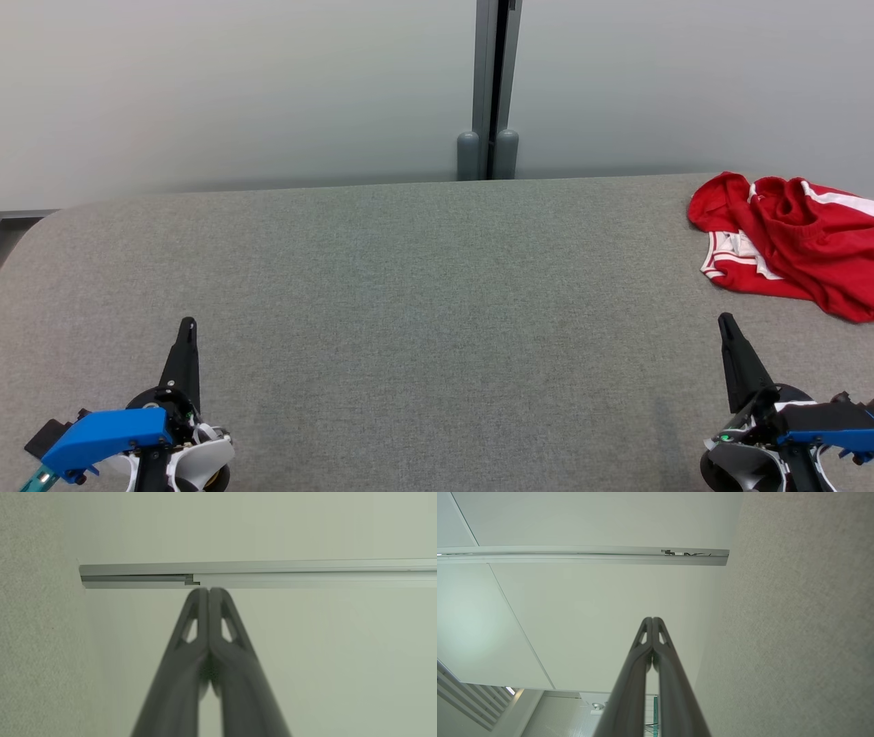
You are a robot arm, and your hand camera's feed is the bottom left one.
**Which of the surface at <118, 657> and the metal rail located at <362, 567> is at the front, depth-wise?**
The metal rail located at <362, 567>

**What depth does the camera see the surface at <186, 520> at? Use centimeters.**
67.7cm

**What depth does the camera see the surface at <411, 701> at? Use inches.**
37.7in

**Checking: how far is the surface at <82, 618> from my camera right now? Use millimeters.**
423mm

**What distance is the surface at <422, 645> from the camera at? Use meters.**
0.854m

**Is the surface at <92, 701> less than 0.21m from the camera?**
No

